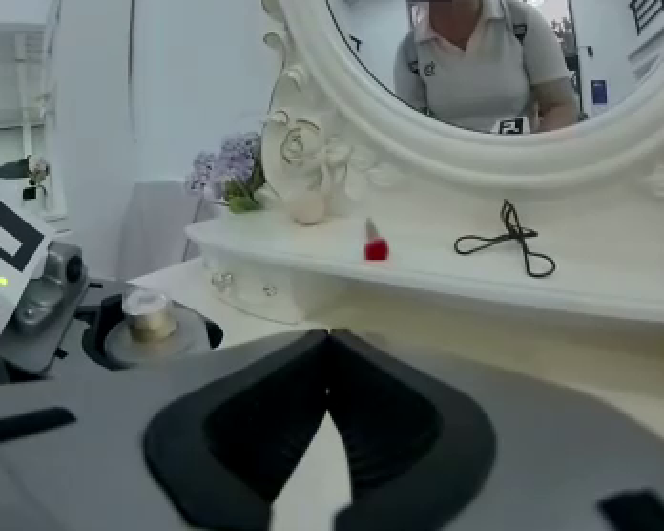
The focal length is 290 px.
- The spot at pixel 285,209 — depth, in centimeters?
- 41 centimeters
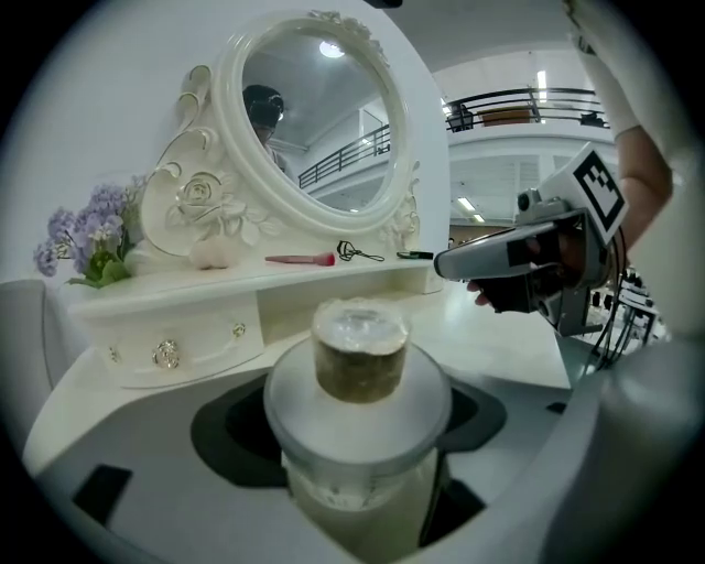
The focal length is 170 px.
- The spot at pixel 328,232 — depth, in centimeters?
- 30 centimeters
